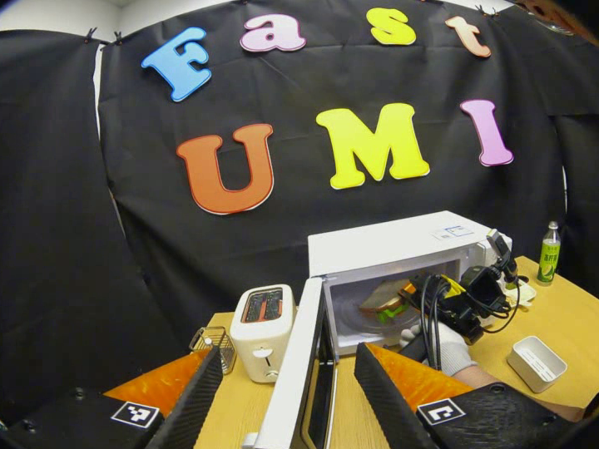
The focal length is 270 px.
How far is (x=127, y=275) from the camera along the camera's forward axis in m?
0.70

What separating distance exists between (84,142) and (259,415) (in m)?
0.94

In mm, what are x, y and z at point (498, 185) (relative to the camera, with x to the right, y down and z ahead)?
(735, -172, 771)

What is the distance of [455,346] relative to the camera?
0.832 feet

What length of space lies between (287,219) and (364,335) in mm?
455

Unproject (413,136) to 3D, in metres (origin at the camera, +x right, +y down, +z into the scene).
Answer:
(0.386, -0.340, 0.795)

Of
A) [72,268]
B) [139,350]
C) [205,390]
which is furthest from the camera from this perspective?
[139,350]

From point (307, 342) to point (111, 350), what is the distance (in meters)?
0.72

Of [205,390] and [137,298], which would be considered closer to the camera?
[205,390]

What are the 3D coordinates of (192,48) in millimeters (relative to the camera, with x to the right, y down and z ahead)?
(-369, -715, 686)

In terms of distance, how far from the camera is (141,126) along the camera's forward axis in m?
0.71

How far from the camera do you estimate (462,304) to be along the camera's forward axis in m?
0.30

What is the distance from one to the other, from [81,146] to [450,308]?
1007 mm

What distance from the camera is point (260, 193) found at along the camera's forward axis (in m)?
0.80

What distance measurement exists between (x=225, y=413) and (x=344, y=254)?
428mm

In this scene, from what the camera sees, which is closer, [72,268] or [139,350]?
[72,268]

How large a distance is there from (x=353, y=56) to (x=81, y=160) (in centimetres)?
96.7

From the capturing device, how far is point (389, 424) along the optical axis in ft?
0.24

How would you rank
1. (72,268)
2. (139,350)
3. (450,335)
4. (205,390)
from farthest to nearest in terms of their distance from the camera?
(139,350) > (72,268) > (450,335) > (205,390)

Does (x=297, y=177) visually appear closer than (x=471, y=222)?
No

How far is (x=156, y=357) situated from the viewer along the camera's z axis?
714 millimetres

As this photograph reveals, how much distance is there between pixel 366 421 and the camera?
31.4cm

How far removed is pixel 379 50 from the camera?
2.402 ft
